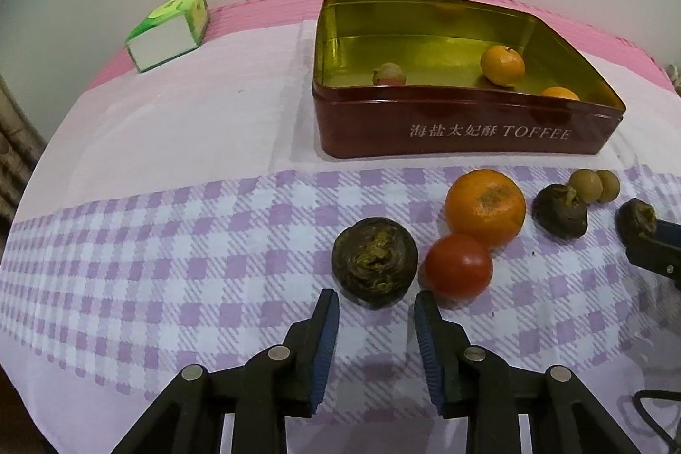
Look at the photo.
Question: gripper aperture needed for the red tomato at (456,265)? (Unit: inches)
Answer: ~1.2 in

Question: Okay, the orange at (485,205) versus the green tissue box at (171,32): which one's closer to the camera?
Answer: The orange

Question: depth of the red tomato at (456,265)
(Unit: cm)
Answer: ~11.7 cm

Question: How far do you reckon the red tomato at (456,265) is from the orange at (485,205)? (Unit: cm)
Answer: ~3.2 cm

